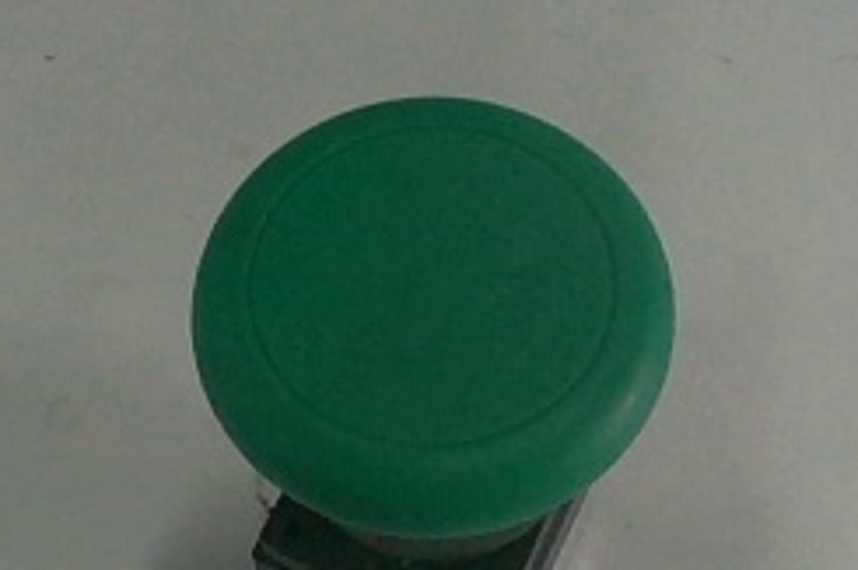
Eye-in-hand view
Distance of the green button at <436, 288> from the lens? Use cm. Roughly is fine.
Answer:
11
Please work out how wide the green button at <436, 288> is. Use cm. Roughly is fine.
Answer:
4
